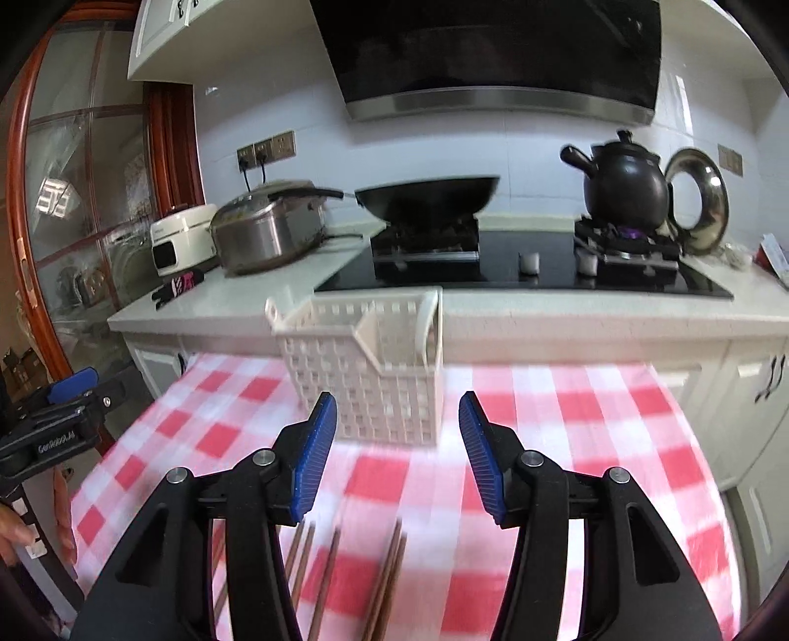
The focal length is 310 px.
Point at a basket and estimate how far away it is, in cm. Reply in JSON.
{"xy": [327, 343], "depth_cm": 25.6}
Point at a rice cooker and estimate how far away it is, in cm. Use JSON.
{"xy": [182, 243], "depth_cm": 74.0}
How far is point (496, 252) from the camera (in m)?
0.575
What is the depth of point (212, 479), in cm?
6.5
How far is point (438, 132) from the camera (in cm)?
75.8
